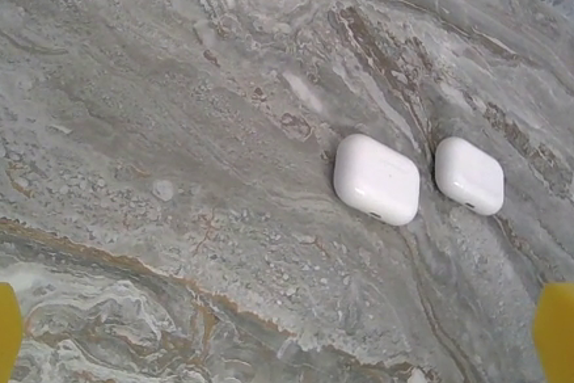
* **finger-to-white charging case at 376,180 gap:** 210 millimeters
